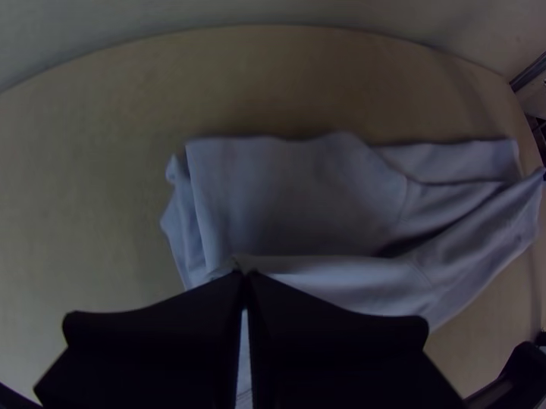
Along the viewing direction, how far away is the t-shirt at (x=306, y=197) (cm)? Roughly 20.4 centimeters from the viewpoint.
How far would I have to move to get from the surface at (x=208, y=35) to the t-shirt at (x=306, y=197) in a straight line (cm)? Around 22.6 centimeters, point to point.
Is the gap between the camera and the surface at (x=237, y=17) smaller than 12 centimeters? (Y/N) N
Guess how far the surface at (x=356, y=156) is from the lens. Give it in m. Roughly 0.230 meters from the viewpoint.
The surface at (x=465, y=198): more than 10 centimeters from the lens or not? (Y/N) Y
